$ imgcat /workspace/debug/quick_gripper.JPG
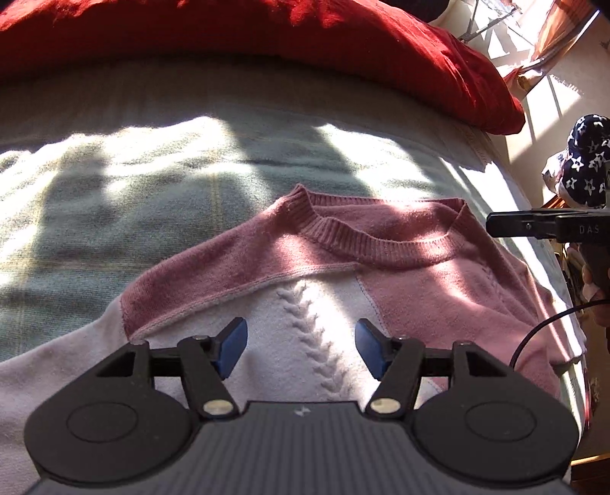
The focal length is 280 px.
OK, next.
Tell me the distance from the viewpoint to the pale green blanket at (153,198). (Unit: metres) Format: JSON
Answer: {"value_m": 0.199}
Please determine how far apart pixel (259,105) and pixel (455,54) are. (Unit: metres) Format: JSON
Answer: {"value_m": 0.585}
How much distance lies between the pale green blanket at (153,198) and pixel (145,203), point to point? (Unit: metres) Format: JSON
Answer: {"value_m": 0.008}
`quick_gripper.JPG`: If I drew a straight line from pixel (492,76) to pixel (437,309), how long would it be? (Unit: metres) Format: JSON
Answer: {"value_m": 0.770}
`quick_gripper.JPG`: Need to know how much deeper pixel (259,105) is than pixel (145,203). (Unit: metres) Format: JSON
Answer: {"value_m": 0.101}
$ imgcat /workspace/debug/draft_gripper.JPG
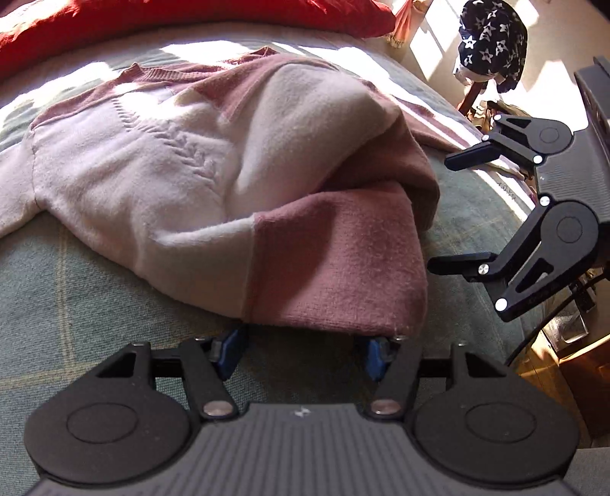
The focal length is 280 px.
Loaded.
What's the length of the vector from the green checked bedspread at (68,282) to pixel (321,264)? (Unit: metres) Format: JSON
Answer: {"value_m": 0.153}
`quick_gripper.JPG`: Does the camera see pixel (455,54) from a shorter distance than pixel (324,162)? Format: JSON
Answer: {"value": false}
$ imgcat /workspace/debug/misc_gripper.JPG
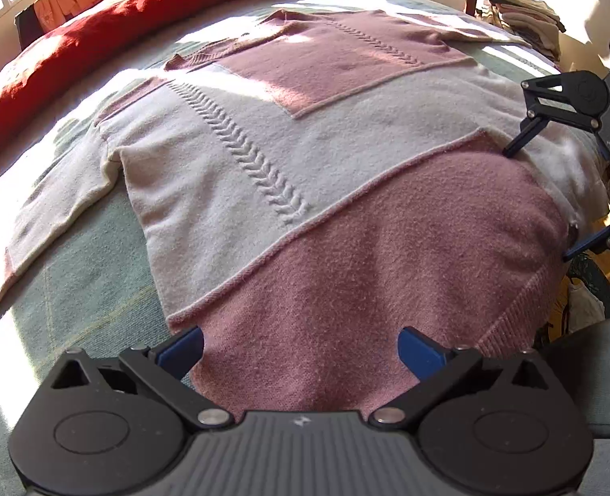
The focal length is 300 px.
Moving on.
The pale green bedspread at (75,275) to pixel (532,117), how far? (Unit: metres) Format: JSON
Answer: {"value_m": 0.406}
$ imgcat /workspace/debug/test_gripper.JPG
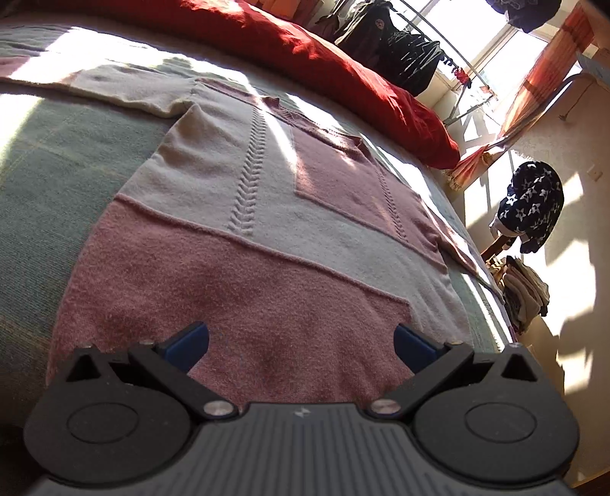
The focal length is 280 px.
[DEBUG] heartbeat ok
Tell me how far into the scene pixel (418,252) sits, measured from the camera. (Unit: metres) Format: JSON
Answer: {"value_m": 0.396}
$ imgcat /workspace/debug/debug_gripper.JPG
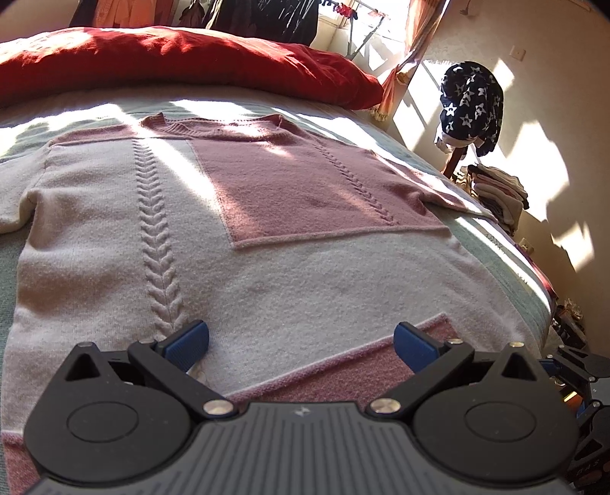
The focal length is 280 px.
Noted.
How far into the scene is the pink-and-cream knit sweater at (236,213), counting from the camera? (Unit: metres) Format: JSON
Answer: {"value_m": 0.219}
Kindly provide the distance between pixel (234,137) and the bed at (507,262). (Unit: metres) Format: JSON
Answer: {"value_m": 0.469}
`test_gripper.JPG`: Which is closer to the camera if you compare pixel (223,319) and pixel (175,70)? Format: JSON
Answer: {"value": "pixel (223,319)"}
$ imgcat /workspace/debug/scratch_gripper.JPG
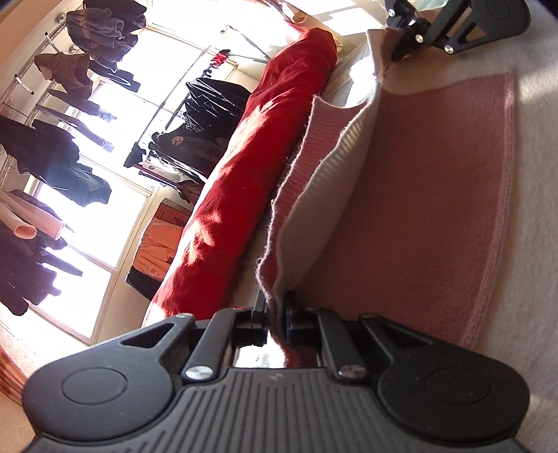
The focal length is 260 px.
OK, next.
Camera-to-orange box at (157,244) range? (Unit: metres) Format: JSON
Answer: {"value_m": 1.536}
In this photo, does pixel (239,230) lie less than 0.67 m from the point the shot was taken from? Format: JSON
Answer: {"value": true}
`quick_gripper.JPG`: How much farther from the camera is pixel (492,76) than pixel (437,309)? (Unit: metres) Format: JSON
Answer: {"value_m": 0.319}
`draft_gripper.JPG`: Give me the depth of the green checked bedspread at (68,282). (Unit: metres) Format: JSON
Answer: {"value_m": 0.130}
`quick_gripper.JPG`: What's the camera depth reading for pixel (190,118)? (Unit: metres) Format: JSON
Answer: {"value_m": 0.252}
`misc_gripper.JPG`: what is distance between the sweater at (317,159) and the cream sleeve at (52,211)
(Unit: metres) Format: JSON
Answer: {"value_m": 0.273}
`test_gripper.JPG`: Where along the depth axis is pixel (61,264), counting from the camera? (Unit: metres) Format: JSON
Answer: {"value_m": 0.129}
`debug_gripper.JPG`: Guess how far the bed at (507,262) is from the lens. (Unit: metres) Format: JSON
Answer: {"value_m": 0.392}
